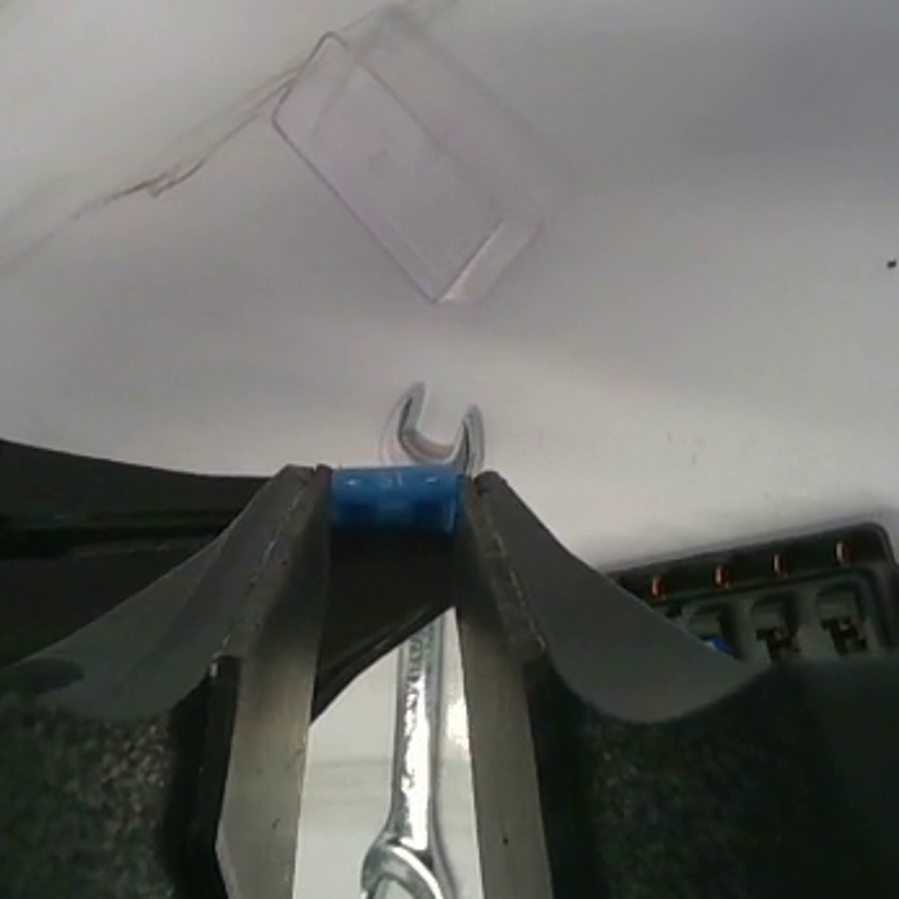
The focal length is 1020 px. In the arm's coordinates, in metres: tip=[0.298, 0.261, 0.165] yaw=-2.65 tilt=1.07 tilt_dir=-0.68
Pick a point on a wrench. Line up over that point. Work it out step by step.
Wrench: pixel (405, 856)
Going straight down, the gripper lands at: (370, 492)
Error right in the picture ≈ -0.106 m (measured in the arm's xy plane; from this camera angle, the point appears right of the landing spot)
Error up in the picture ≈ -0.127 m
Picture right, in the arm's axes = (cos(yaw), sin(yaw)) = (cos(-2.65), sin(-2.65)) = (-0.882, -0.472)
Picture up, in the arm's axes = (-sin(yaw), cos(yaw)) = (0.472, -0.882)
Move = error right · picture right + error up · picture up = -0.106 · (-0.882, -0.472) + (-0.127) · (0.472, -0.882) = (0.034, 0.162) m
Target = tip + move = (0.298, 0.261) + (0.034, 0.162) = (0.332, 0.423) m
Length of the move = √(0.034² + 0.162²) = 0.166 m
Lined up to begin with (within 0.02 m)? 0.166 ≥ 0.02, so no
